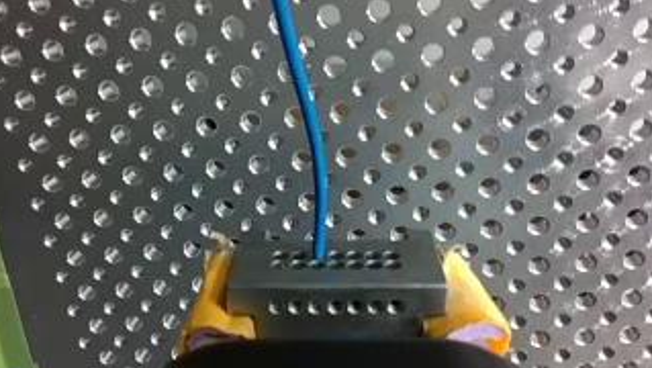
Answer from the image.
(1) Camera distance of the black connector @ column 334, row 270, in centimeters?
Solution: ~11.9 centimeters
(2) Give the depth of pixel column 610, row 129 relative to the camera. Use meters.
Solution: ~0.253 meters
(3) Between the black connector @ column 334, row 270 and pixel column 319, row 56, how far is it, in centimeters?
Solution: ~15.2 centimeters
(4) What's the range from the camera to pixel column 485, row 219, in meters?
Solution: ~0.274 meters
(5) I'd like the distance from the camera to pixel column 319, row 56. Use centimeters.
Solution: ~25.5 centimeters
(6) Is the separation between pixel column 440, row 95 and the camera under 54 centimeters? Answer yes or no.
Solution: yes
